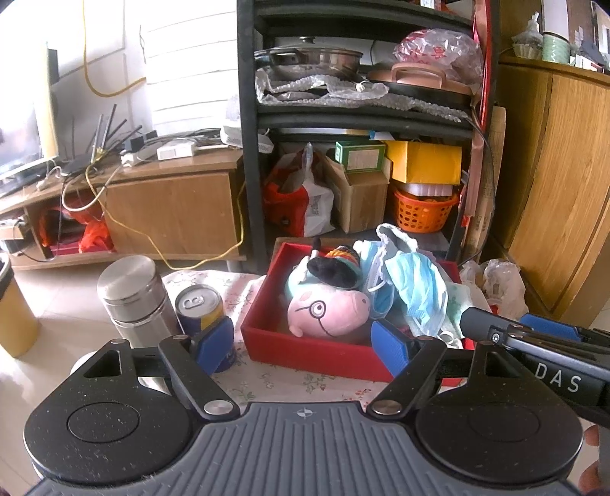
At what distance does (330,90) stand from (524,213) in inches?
26.65

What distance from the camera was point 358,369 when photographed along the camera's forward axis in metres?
0.323

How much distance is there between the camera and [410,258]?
0.316m

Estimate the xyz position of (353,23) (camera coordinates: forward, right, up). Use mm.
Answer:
(538, 126, 596)

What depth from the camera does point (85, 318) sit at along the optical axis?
71.7cm

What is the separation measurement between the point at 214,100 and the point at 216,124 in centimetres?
8.4

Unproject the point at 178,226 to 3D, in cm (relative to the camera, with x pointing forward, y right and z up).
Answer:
(71.6, -34.0, 8.4)

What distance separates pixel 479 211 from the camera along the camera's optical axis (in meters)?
0.680

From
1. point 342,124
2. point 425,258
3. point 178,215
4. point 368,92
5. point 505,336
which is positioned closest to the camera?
point 505,336

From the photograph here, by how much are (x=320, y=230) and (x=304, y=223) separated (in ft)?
0.180

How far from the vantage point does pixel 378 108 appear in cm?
54.2

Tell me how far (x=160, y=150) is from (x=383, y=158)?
0.629m

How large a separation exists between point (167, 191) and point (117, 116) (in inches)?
22.25

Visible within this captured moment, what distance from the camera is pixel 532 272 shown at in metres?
0.646

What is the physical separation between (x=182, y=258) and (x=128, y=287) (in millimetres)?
606

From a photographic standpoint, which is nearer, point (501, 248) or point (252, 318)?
point (252, 318)

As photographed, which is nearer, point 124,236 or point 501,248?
point 124,236

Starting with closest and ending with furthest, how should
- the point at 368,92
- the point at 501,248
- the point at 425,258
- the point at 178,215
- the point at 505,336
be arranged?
1. the point at 505,336
2. the point at 425,258
3. the point at 368,92
4. the point at 178,215
5. the point at 501,248

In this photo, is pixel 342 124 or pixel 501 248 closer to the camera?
pixel 342 124

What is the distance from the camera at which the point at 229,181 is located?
0.646 meters

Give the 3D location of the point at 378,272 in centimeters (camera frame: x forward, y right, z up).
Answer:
(33.9, 9.0, -1.8)

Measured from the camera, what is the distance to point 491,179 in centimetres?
59.6

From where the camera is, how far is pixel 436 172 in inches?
27.14
